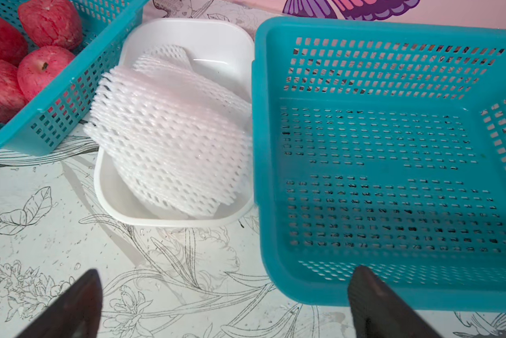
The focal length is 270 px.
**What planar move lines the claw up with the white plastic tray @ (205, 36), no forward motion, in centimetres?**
Slide 3.1 cm left and 2.6 cm up.

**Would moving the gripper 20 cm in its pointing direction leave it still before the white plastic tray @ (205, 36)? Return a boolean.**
True

